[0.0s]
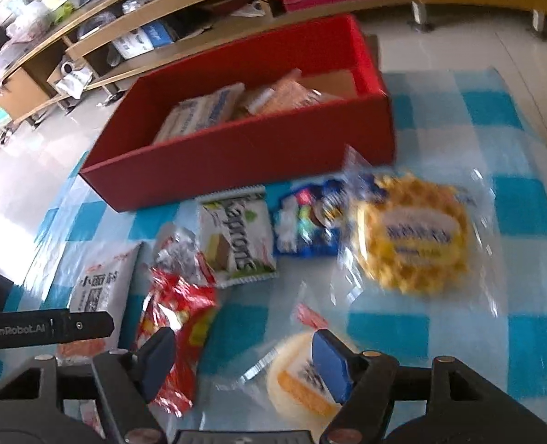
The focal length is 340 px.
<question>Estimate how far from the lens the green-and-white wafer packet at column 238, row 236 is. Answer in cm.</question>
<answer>Around 25.5 cm.</answer>
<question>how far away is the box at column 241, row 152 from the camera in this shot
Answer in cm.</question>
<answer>27.2 cm.</answer>
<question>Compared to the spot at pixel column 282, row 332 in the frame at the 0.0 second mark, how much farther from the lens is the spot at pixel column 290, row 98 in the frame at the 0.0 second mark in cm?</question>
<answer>9.0 cm more distance.</answer>
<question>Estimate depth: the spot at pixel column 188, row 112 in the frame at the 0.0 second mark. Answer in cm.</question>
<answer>About 38.8 cm.</answer>
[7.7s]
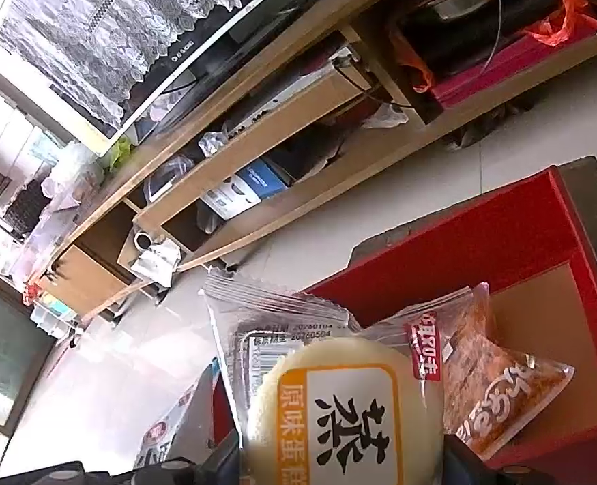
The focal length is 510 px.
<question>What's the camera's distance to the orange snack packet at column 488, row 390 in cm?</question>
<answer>I'd estimate 24.9 cm.</answer>
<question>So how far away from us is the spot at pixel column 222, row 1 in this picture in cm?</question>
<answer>97.5 cm, roughly.</answer>
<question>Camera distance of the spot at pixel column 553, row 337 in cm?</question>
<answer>Looks like 27.8 cm.</answer>
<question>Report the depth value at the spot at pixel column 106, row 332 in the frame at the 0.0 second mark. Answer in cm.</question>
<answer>I'd estimate 19.7 cm.</answer>
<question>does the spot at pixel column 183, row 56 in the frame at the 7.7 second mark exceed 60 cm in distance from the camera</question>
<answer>Yes</answer>
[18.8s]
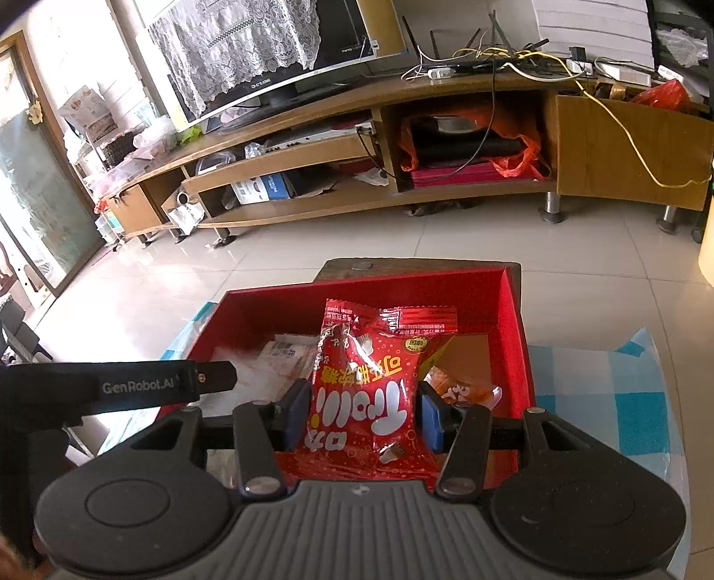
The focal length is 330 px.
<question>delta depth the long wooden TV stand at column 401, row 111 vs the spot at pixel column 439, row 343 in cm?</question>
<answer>Something like 56.2 cm.</answer>
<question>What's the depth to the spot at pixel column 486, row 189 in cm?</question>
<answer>Around 71.8 cm.</answer>
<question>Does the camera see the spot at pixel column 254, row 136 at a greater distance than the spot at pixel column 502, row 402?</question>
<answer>Yes</answer>
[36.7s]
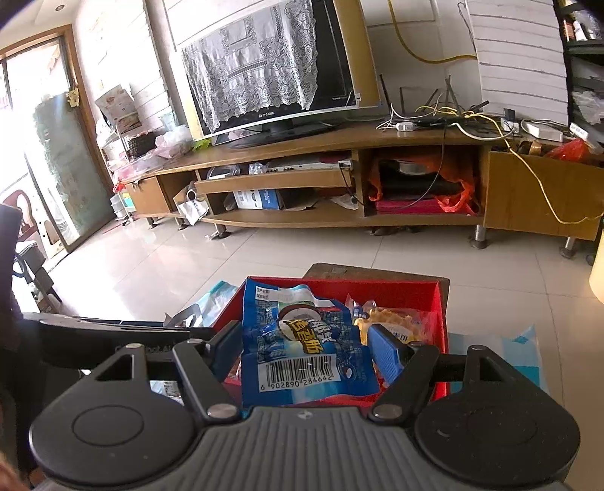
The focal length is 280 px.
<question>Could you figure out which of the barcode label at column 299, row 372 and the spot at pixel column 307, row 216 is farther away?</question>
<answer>That would be the spot at pixel column 307, row 216.</answer>
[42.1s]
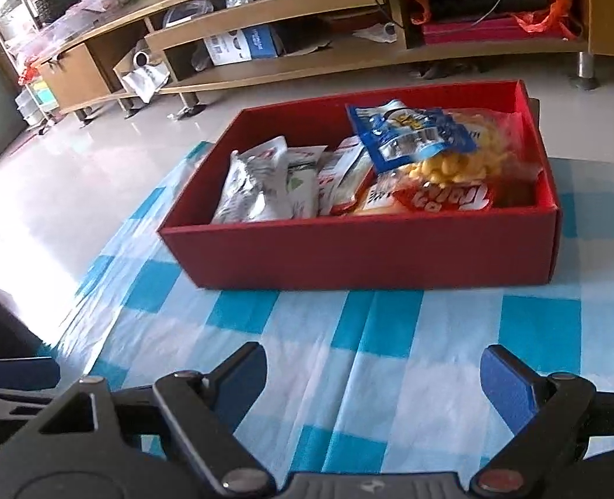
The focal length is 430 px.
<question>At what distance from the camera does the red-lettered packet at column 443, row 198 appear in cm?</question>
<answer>That's 29.9 cm.</answer>
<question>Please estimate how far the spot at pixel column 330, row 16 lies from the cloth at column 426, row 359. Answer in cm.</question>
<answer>Looks like 104.6 cm.</answer>
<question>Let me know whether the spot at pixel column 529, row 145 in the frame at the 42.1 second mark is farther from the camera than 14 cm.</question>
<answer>Yes</answer>
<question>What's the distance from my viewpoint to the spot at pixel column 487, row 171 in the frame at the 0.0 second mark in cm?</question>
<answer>The spot at pixel column 487, row 171 in the frame at the 0.0 second mark sits about 23.7 cm away.</answer>
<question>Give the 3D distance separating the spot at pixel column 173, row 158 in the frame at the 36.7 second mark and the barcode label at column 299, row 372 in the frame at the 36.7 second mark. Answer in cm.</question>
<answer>Straight line: 151.4 cm.</answer>
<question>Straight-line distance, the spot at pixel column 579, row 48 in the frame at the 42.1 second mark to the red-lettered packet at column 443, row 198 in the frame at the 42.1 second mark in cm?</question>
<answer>Roughly 72.2 cm in a straight line.</answer>
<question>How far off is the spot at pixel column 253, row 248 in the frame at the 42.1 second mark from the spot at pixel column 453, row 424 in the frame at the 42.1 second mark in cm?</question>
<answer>approx 17.8 cm</answer>
